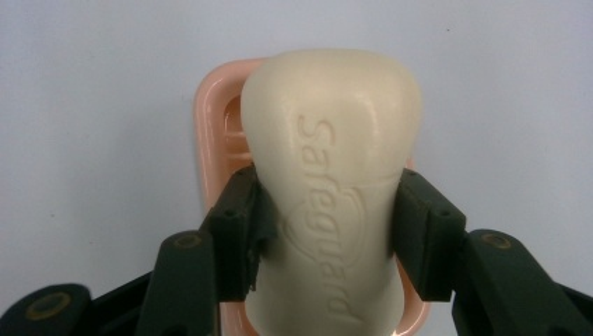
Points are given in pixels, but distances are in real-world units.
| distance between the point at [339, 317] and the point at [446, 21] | 16.0 centimetres |
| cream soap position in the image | [333, 182] |
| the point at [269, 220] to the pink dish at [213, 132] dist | 5.0 centimetres |
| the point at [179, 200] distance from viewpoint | 14.4 centimetres |
